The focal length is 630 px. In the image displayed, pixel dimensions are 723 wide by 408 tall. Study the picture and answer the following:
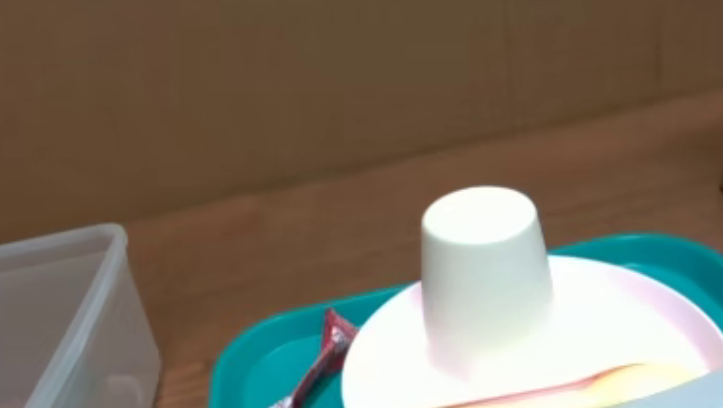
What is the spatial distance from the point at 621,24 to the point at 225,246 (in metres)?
0.408

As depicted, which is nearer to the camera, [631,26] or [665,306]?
[665,306]

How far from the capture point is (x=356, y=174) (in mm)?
609

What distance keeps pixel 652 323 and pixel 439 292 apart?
0.388ft

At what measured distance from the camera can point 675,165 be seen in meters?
0.508

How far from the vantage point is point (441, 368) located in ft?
1.072

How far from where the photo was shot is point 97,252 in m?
0.366

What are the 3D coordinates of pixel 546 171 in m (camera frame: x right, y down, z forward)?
(0.156, -0.027, 0.541)

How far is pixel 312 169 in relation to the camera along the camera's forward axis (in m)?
0.610

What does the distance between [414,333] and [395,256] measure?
0.119 m

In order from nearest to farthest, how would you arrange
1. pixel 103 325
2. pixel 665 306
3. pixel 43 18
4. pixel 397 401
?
pixel 103 325 → pixel 397 401 → pixel 665 306 → pixel 43 18

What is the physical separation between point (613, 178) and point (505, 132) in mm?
135

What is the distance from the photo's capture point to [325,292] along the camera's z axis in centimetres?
43.8

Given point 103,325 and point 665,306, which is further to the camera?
point 665,306

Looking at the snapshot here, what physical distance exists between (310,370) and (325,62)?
31.7 centimetres

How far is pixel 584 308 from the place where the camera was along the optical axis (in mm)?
348

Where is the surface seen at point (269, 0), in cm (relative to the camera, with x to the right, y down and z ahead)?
(-7.8, -17.1, 54.3)

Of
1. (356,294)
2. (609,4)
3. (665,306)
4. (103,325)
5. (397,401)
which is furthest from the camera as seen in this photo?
(609,4)

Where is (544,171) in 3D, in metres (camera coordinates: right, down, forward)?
(0.155, -0.027, 0.542)

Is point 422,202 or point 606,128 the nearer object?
point 422,202

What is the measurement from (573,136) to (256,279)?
0.325 meters

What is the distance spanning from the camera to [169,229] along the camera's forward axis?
58.3 cm

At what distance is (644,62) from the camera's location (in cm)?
60.5
